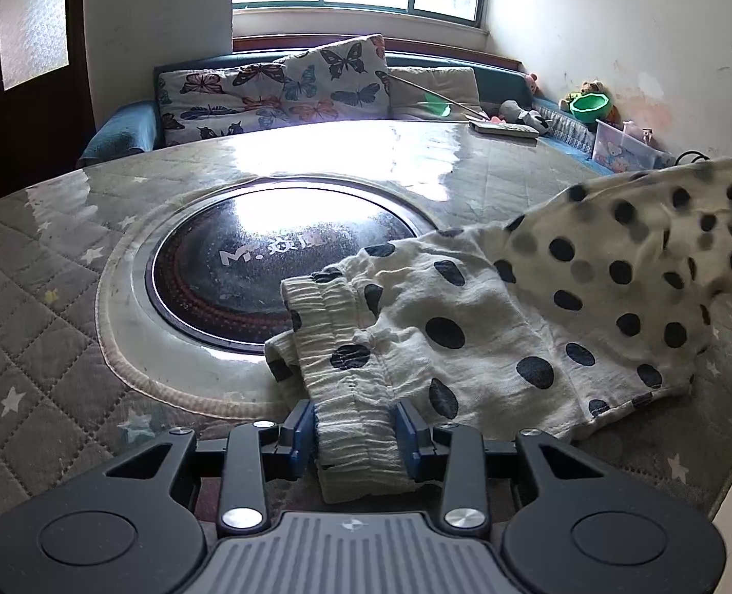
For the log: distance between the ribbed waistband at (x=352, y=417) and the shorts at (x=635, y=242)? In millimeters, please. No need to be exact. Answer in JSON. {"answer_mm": 222}
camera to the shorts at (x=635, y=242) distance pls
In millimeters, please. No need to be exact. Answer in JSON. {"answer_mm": 215}
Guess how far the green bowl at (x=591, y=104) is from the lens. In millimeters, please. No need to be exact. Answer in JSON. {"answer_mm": 1697}
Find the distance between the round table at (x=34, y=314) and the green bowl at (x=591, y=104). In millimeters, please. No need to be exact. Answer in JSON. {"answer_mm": 2410}
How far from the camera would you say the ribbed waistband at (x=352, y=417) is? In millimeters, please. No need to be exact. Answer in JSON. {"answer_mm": 143}
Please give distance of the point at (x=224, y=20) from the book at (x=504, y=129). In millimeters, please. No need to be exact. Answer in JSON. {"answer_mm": 1585}
